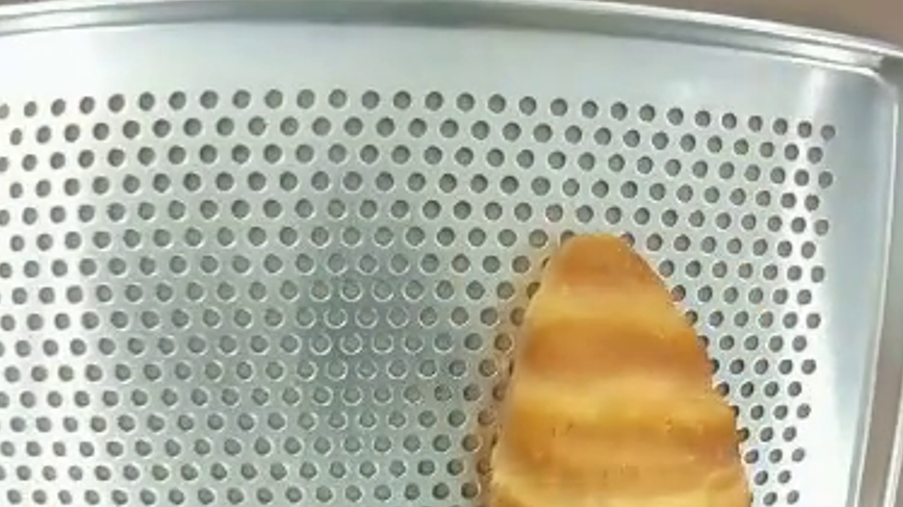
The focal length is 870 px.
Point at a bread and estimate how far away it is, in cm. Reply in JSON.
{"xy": [612, 479], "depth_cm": 19.8}
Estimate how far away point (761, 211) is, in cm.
23.7
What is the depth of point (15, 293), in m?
0.206
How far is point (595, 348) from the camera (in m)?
0.201
